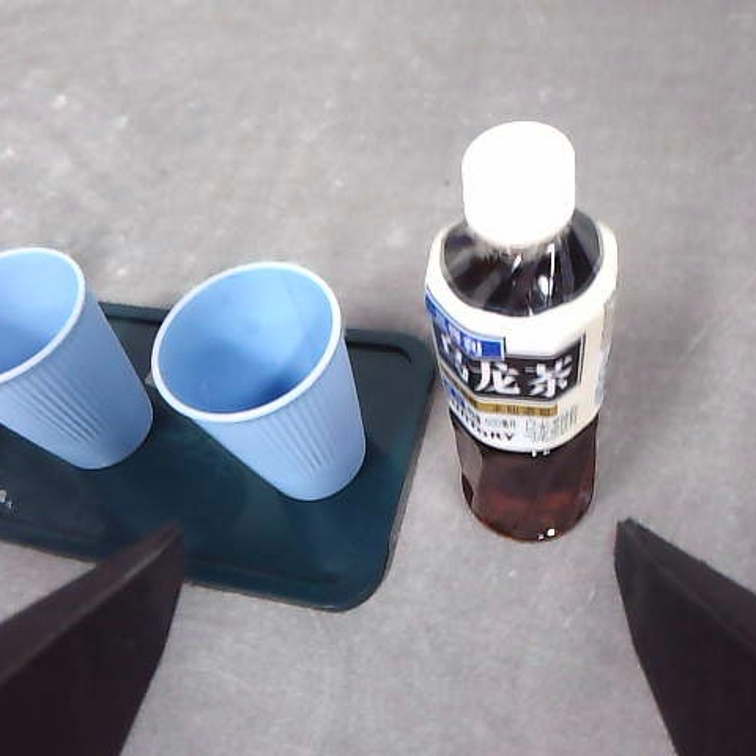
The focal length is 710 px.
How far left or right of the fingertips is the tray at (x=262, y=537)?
Just about 2.8 in left.
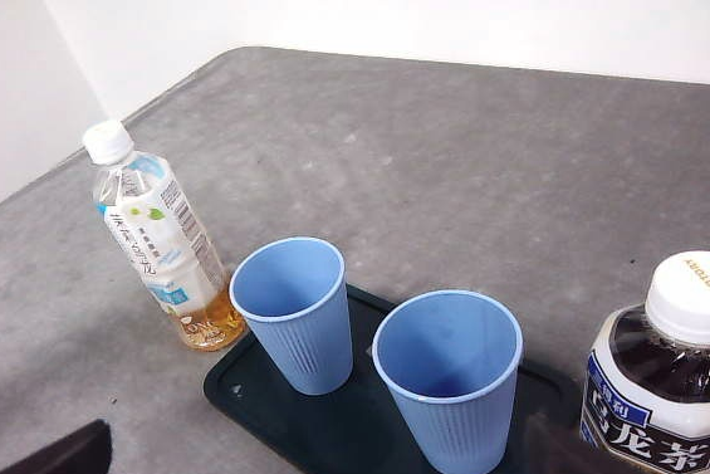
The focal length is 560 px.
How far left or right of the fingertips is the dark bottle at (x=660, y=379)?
Just about 4.8 in right.
